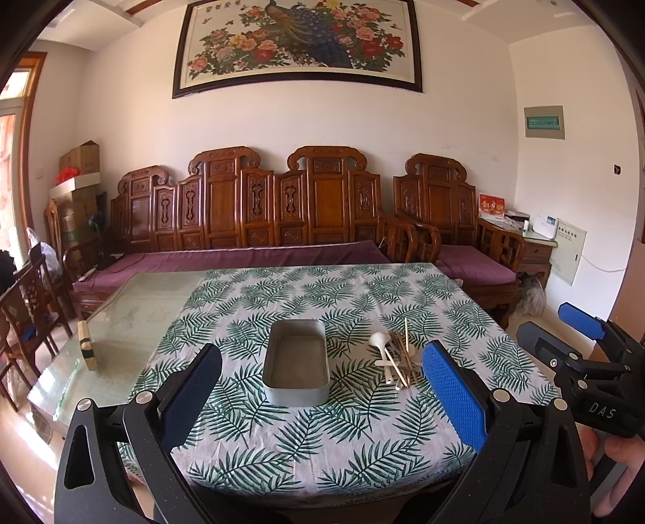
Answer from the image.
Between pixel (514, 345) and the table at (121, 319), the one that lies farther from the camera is the table at (121, 319).
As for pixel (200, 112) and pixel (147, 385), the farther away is pixel (200, 112).
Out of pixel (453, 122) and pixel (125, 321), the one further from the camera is pixel (453, 122).
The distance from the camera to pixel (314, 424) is 367 mm.
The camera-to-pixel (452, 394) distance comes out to 82 mm.
